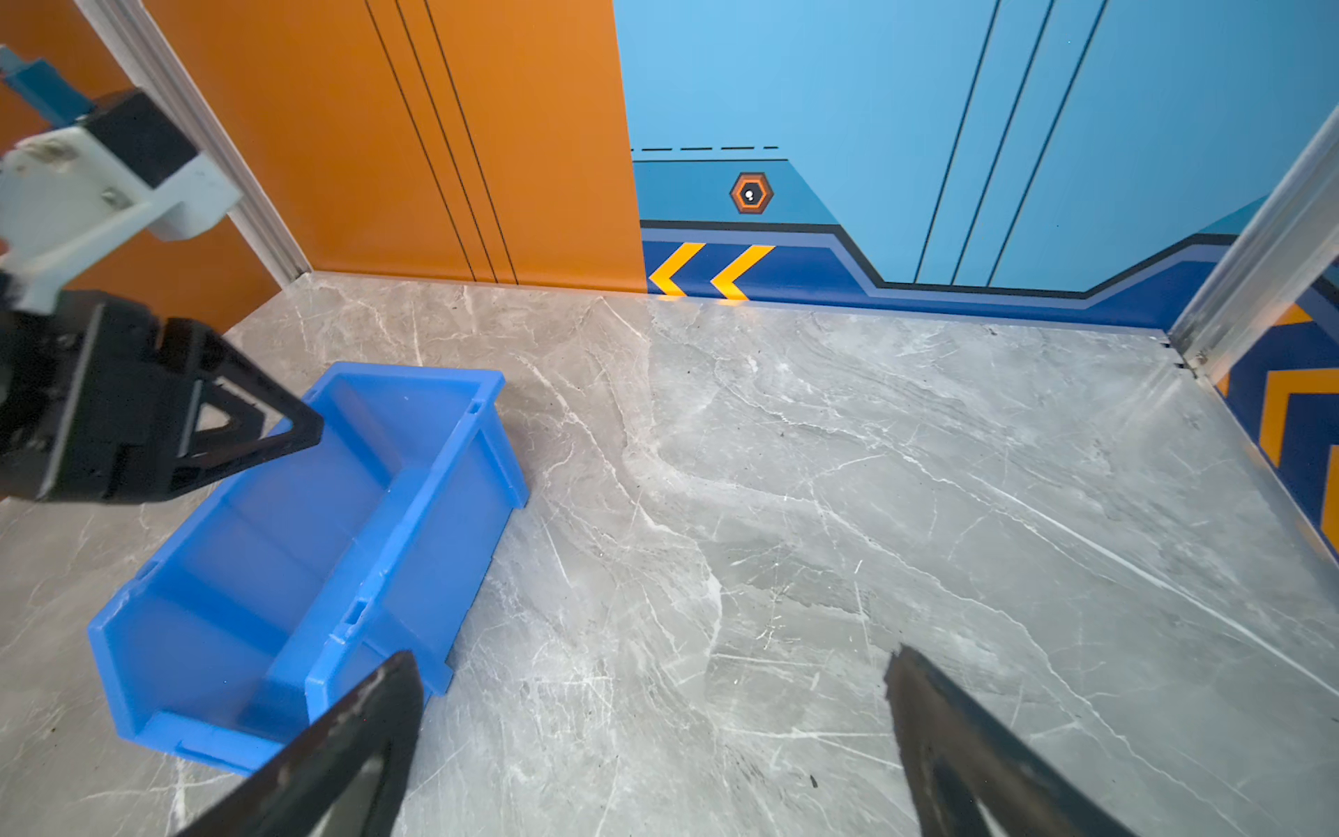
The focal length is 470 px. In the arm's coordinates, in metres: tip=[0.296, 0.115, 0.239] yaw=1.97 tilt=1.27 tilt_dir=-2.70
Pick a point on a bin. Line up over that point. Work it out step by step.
Bin: pixel (323, 568)
Where the gripper would land: (700, 824)
Error right in the picture ~ -0.285 m
Error up in the picture ~ 0.150 m
Picture right, in the arm's axes = (cos(yaw), sin(yaw)) = (cos(1.97), sin(1.97)) = (-0.389, 0.921)
Picture up, in the arm's axes = (-sin(yaw), cos(yaw)) = (-0.921, -0.389)
Move = error right * picture right + error up * picture up = -0.285 * (-0.389, 0.921) + 0.150 * (-0.921, -0.389) = (-0.027, -0.321) m
New position = tip + move = (0.296, 0.115) + (-0.027, -0.321) = (0.269, -0.206) m
Distance to move = sqrt((-0.027)**2 + (-0.321)**2) = 0.322 m
Lined up before the move (within 0.02 m)? 0.322 >= 0.02, so no
